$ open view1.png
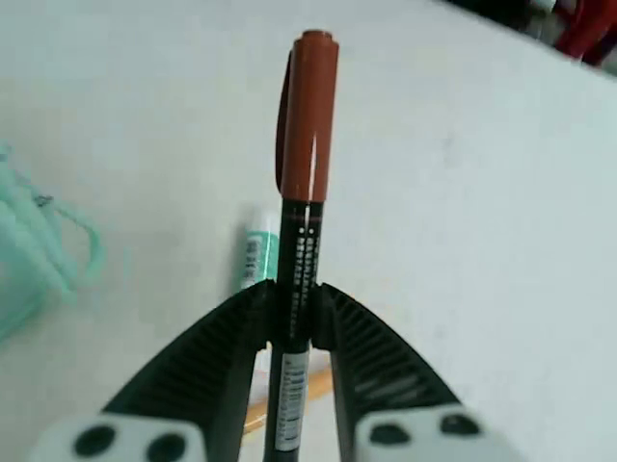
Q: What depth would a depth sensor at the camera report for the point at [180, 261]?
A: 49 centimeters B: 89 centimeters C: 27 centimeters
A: C: 27 centimeters
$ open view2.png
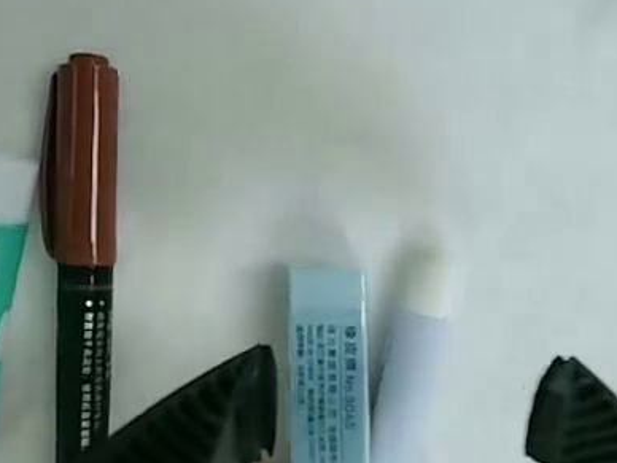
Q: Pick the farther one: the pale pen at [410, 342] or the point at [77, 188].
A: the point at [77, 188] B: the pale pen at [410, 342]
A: B: the pale pen at [410, 342]
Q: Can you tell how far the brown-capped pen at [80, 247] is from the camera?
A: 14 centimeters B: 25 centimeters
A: A: 14 centimeters
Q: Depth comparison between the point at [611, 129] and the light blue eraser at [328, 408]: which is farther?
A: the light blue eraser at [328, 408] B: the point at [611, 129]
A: B: the point at [611, 129]
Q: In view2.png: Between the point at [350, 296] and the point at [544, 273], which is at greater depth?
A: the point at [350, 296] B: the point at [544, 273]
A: B: the point at [544, 273]
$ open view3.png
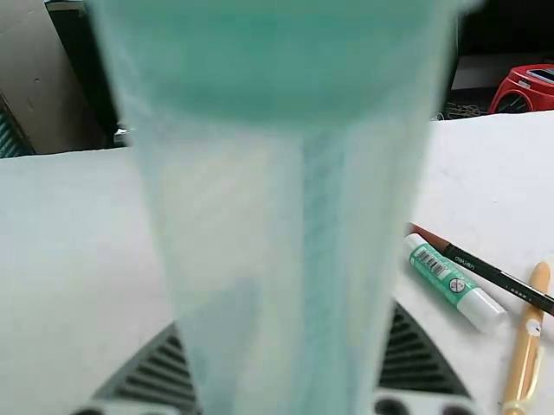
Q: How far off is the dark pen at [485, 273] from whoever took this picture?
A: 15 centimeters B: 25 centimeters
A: B: 25 centimeters
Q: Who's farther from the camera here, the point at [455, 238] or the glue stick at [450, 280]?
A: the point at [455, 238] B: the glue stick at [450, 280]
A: A: the point at [455, 238]
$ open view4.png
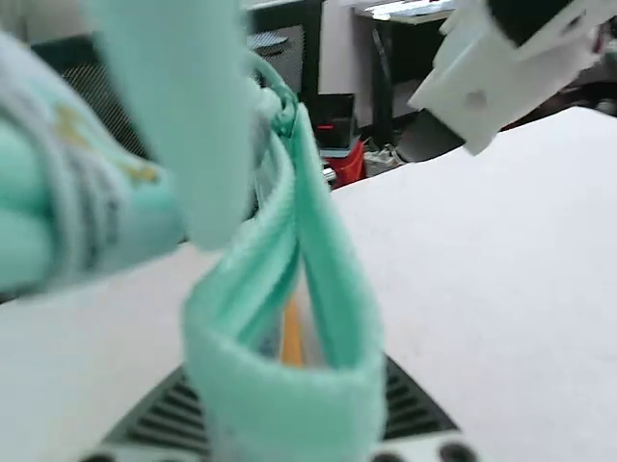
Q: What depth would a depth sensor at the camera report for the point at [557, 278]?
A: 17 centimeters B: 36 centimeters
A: B: 36 centimeters
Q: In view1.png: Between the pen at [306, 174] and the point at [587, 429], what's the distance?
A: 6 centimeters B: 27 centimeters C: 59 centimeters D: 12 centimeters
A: B: 27 centimeters
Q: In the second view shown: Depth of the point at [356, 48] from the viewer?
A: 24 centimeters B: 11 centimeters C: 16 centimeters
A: C: 16 centimeters
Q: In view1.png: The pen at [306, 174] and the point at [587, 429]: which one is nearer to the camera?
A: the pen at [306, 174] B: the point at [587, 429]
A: A: the pen at [306, 174]
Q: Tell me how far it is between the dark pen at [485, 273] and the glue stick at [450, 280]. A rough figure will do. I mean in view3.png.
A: 3 centimeters.
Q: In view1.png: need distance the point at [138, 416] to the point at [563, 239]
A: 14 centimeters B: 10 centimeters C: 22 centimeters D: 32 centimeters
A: D: 32 centimeters
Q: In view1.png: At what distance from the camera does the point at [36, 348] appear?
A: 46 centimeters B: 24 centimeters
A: B: 24 centimeters
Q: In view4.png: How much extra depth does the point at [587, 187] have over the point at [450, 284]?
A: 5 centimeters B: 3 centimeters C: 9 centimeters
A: C: 9 centimeters
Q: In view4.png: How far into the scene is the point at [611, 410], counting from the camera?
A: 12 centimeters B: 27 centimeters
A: B: 27 centimeters
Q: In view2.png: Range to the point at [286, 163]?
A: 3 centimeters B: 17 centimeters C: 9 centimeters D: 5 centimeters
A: B: 17 centimeters
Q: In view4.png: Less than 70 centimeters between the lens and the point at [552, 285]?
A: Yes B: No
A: A: Yes
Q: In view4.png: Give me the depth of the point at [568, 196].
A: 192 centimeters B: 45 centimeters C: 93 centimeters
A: B: 45 centimeters
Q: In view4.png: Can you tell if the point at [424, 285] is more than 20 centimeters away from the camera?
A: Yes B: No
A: A: Yes
